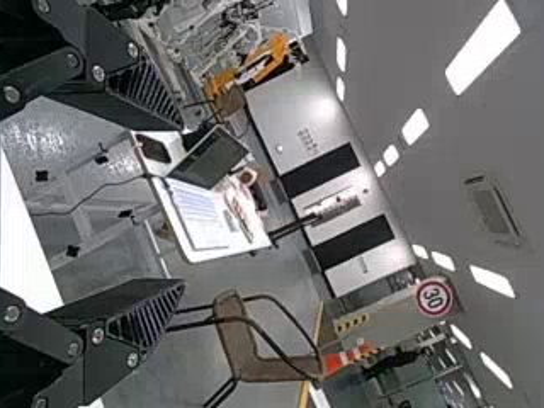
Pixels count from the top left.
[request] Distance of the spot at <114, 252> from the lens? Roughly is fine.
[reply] 202 centimetres
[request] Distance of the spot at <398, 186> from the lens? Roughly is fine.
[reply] 790 centimetres
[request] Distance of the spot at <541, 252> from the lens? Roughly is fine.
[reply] 325 centimetres
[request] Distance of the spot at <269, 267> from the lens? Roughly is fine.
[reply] 534 centimetres
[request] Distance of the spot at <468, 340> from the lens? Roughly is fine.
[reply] 798 centimetres
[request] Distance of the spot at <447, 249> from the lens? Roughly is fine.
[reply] 631 centimetres
